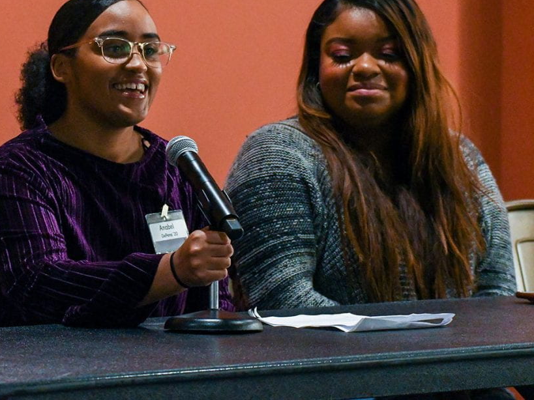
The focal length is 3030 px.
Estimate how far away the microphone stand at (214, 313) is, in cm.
485.8
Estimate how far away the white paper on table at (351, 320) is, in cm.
492.7
